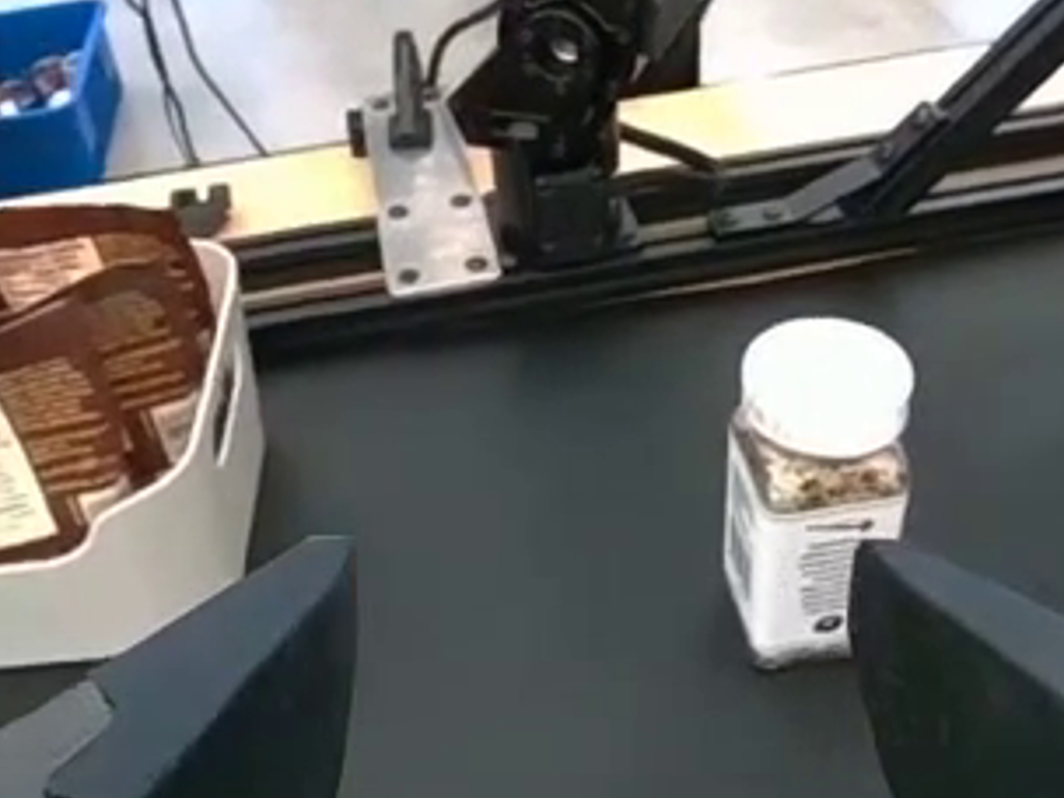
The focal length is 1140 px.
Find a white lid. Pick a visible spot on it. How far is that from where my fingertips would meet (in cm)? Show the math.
Where the fingertips would meet: pixel (611, 607), depth ≈ 11.0 cm
White lid: pixel (827, 376), depth ≈ 30.6 cm
Forward = object depth - fingertip depth = 30.6 - 11.0 = 19.6 cm
Right of the fingertips ≈ 7.7 cm
Down from the fingertips ≈ -2.8 cm
Distance = √(forward² + right² + down²) = √(19.6² + 7.7² + (-2.8)²) = 21.2 cm
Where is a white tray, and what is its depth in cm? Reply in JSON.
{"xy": [71, 607], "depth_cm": 36.1}
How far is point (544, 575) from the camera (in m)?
0.397
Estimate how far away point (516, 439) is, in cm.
44.8
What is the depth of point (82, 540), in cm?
37.0
